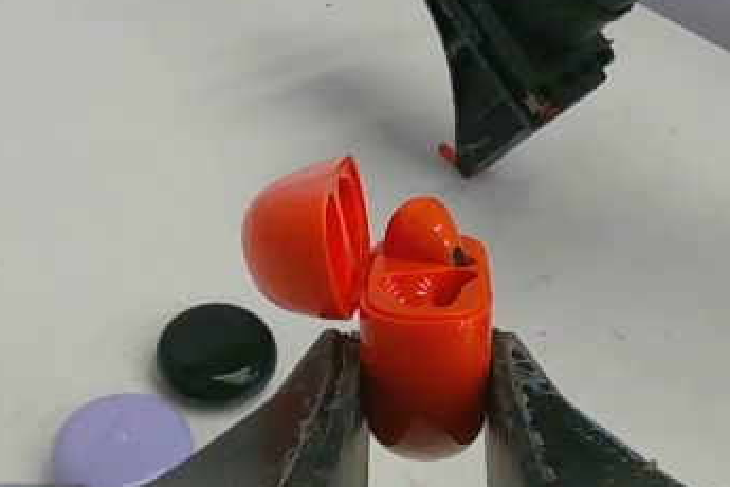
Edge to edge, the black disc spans 4.7 centimeters.
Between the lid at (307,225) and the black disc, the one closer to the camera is the lid.
